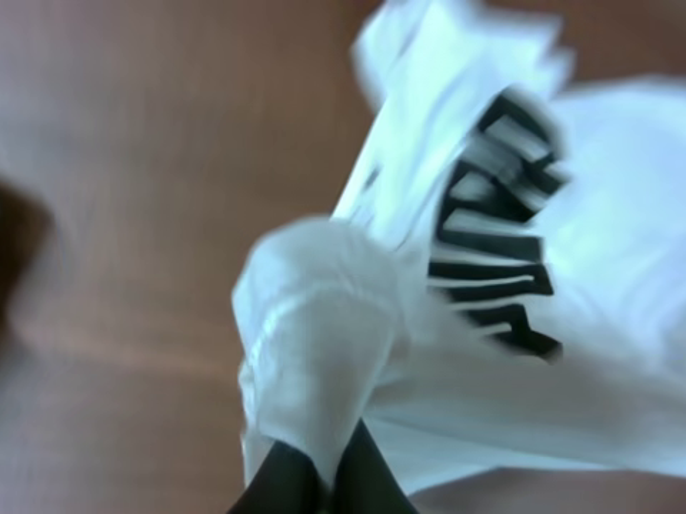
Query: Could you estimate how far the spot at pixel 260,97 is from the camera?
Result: Approximately 32.5 cm.
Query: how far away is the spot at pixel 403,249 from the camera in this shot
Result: Roughly 35.4 cm.
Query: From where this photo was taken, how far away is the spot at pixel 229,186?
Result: Approximately 32.5 cm.
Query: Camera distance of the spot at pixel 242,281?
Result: Maybe 33.0 cm.
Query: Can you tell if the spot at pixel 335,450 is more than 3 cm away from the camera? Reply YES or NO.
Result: YES
